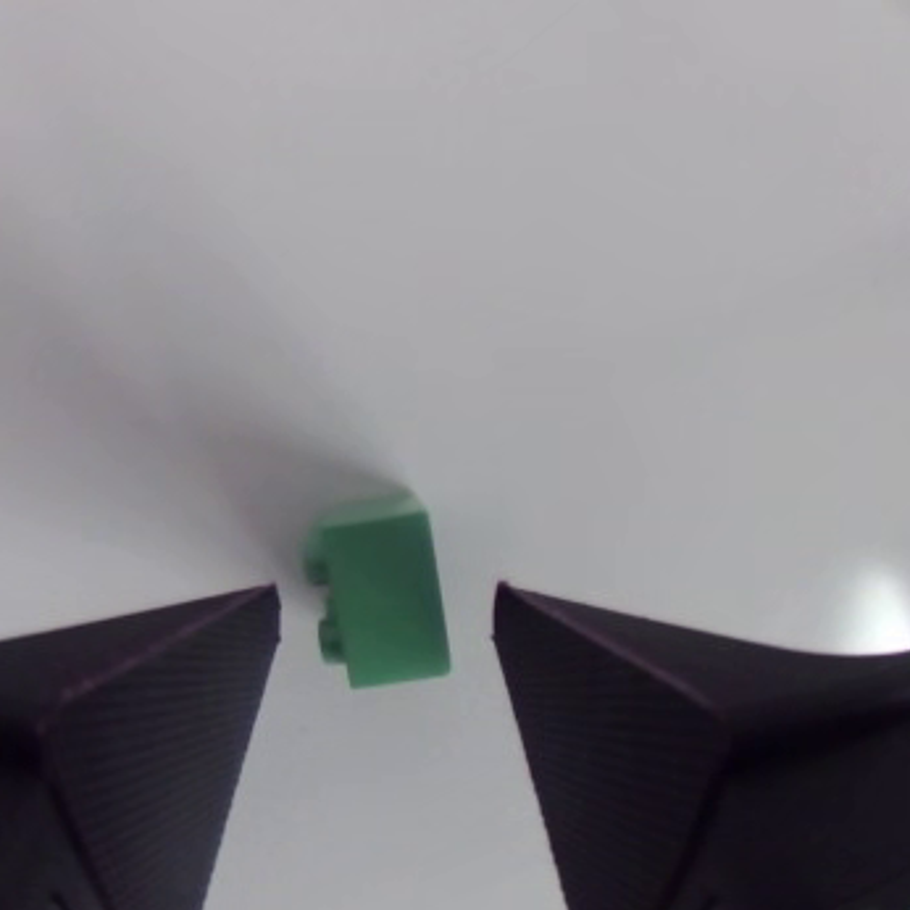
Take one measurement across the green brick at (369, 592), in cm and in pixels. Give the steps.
True size ≈ 2.1 cm
Opposite edges: (324, 600), (438, 582)
Size in pixels = √((438 − 324)² + (600 − 582)²) = 115 px
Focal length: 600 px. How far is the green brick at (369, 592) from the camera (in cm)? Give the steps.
Depth = focal length × true size / size in pixels = 600 × 2.1 / 115 = 11.0 cm
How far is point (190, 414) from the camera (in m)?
0.133
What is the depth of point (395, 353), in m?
0.134
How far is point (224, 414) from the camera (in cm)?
13.3
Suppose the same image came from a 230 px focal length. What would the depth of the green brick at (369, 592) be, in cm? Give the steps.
Depth = focal length × true size / size in pixels = 230 × 2.1 / 115 = 4.2 cm
